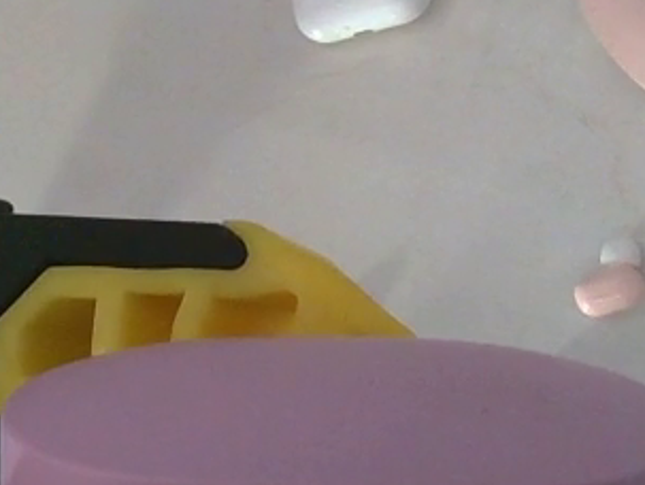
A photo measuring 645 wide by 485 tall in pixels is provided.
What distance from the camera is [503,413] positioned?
0.067 metres

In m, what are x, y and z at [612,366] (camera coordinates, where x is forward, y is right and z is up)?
(0.293, 0.095, -0.042)

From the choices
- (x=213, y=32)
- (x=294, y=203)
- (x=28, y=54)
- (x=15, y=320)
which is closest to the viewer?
(x=15, y=320)

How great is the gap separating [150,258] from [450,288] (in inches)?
9.14

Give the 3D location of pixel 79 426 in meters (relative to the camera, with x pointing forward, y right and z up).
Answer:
(0.064, -0.019, -0.015)

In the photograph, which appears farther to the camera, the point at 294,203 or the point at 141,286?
the point at 294,203

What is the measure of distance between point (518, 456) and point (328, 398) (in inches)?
0.63

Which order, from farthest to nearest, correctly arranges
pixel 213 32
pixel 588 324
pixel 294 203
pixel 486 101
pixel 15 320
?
1. pixel 213 32
2. pixel 294 203
3. pixel 486 101
4. pixel 588 324
5. pixel 15 320

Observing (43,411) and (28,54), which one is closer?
(43,411)

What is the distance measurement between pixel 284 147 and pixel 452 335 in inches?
4.27

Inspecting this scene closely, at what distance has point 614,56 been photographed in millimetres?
275

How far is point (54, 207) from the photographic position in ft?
1.444

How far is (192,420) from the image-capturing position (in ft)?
0.211

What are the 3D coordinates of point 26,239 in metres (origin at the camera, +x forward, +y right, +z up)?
(0.101, -0.037, 0.000)

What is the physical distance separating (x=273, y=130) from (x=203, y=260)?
0.271 metres

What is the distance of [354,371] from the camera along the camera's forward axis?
7.6cm

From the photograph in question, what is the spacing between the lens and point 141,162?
0.408m

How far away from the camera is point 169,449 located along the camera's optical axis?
5.9cm

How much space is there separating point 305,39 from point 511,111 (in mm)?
97

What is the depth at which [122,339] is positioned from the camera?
0.336ft

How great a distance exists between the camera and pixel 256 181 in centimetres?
37.1

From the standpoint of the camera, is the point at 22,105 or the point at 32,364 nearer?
the point at 32,364

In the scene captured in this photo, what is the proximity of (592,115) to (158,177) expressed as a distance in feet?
0.654
